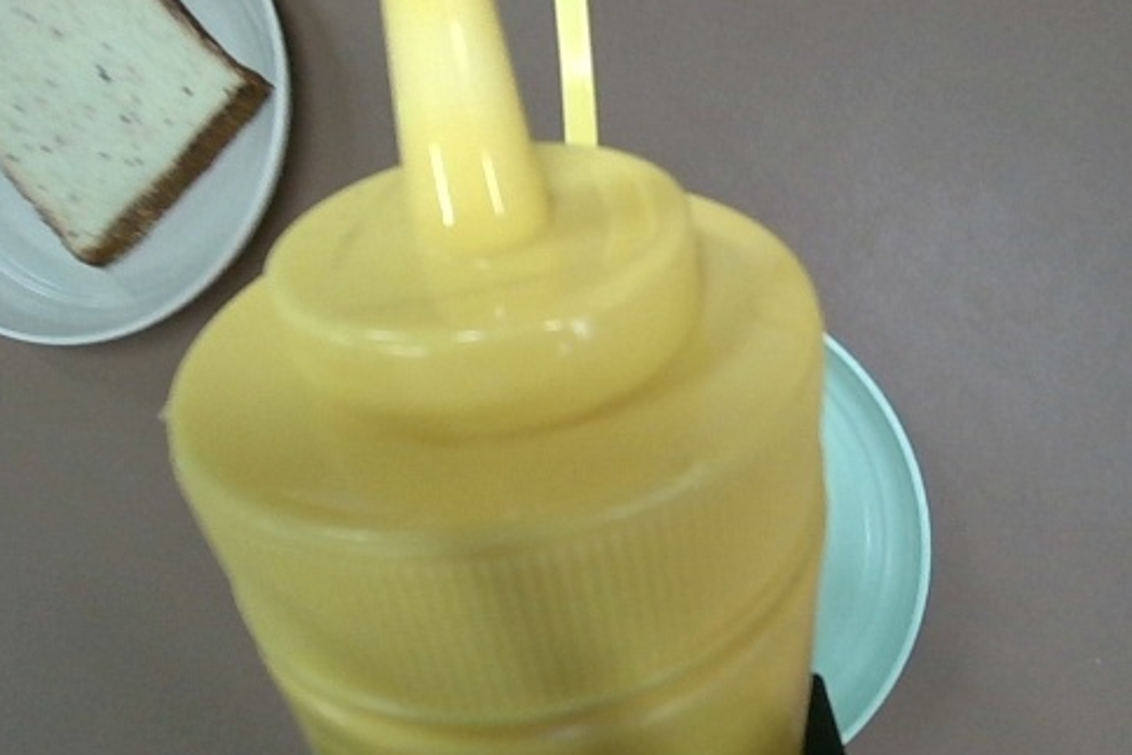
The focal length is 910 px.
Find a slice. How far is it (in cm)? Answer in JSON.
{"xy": [101, 94], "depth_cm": 37.4}
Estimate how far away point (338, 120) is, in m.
0.376
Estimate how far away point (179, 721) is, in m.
0.395
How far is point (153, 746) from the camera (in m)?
0.397
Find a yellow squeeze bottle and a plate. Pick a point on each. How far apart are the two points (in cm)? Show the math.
Yellow squeeze bottle: pixel (495, 456), depth ≈ 6.5 cm
Plate: pixel (877, 561), depth ≈ 33.6 cm
Gap across the image ≈ 10.1 cm
Depth gap = 33.6 - 6.5 = 27.1 cm
Total distance = √(gap across the image² + depth gap²) = √(10.1² + 27.1²) = 28.9 cm
